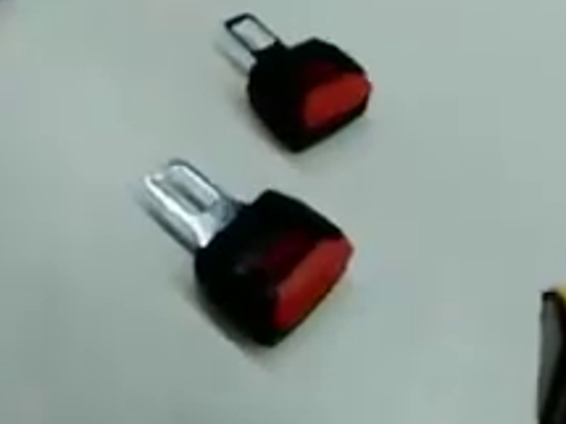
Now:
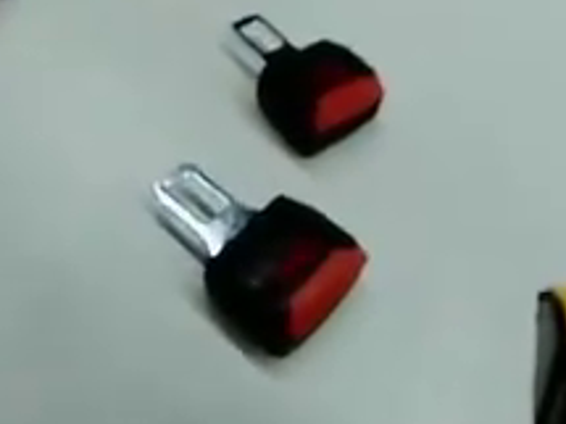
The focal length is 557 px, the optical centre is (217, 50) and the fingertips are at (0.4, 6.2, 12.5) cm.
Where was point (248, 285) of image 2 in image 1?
[235, 273]
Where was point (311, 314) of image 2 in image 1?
[299, 304]
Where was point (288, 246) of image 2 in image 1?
[276, 238]
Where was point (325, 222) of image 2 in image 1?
[312, 215]
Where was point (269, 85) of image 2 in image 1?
[259, 82]
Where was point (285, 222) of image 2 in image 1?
[274, 216]
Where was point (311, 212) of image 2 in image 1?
[300, 205]
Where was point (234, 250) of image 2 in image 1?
[223, 242]
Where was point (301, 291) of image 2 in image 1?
[288, 280]
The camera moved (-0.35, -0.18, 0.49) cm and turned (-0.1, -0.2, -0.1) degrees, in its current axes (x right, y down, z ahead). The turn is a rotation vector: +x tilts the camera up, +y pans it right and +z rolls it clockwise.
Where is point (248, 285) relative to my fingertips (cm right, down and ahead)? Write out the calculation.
In image 1: (235, 273)
Lens distortion: too large to triangulate
Depth by eye ≈ 18.5 cm
Right of the camera ≈ 1.1 cm
Down from the camera ≈ 8.4 cm
Offset = (right, down, depth) − fingertips = (1.1, 8.4, 18.5) − (0.4, 6.2, 12.5) = (0.7, 2.2, 6.0) cm
Between the fingers? no
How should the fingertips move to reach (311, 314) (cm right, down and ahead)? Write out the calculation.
In image 1: (299, 304)
Lens distortion: too large to triangulate
Depth by eye ≈ 18.0 cm
Right of the camera ≈ 3.4 cm
Down from the camera ≈ 9.4 cm
Offset = (right, down, depth) − fingertips = (3.4, 9.4, 18.0) − (0.4, 6.2, 12.5) = (3.0, 3.2, 5.5) cm
Between the fingers? no
